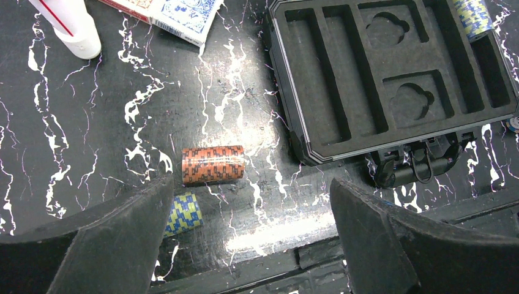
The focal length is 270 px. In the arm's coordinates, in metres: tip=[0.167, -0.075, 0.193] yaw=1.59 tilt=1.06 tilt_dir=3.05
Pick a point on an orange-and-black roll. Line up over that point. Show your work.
Orange-and-black roll: pixel (213, 164)
Spot straight below the gripper: (223, 189)
Offset right in the image ≈ -0.015 m
Offset up in the image ≈ 0.026 m
Image right, in the arm's axes = (cos(yaw), sin(yaw)) = (cos(1.59), sin(1.59)) = (-0.019, 1.000)
Image up, in the arm's axes = (-sin(yaw), cos(yaw)) = (-1.000, -0.019)
Move = offset right · image right + offset up · image up = -0.015 · (-0.019, 1.000) + 0.026 · (-1.000, -0.019) = (-0.026, -0.015) m
Target = tip + move = (0.167, -0.075) + (-0.026, -0.015) = (0.141, -0.090) m
Length of the move = √((-0.026)² + (-0.015)²) = 0.030 m
Lined up before the move (within 0.02 m)? 0.030 ≥ 0.02, so no
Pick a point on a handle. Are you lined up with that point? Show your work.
Handle: pixel (416, 166)
Spot straight below the gripper: (223, 189)
Offset right in the image ≈ 0.254 m
Offset up in the image ≈ 0.031 m
Image right, in the arm's axes = (cos(yaw), sin(yaw)) = (cos(1.59), sin(1.59)) = (-0.019, 1.000)
Image up, in the arm's axes = (-sin(yaw), cos(yaw)) = (-1.000, -0.019)
Move = offset right · image right + offset up · image up = 0.254 · (-0.019, 1.000) + 0.031 · (-1.000, -0.019) = (-0.036, 0.253) m
Target = tip + move = (0.167, -0.075) + (-0.036, 0.253) = (0.131, 0.178) m
Length of the move = √((-0.036)² + 0.253²) = 0.256 m
Lined up (within 0.02 m)? 0.256 ≥ 0.02, so no
